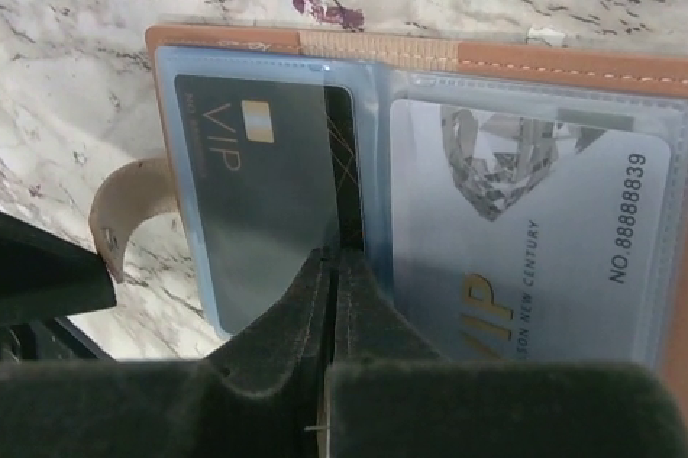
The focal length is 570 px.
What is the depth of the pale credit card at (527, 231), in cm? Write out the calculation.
Real span ~ 5.6 cm
Edges: (392, 228), (659, 234)
Span in the image = sqrt((659 - 392)**2 + (234 - 228)**2) = 267 px
Depth = focal length * real span / span in the image = 570 * 5.6 / 267 = 12.0 cm
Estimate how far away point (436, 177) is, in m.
0.12
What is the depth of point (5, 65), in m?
0.24
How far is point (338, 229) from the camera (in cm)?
14.7
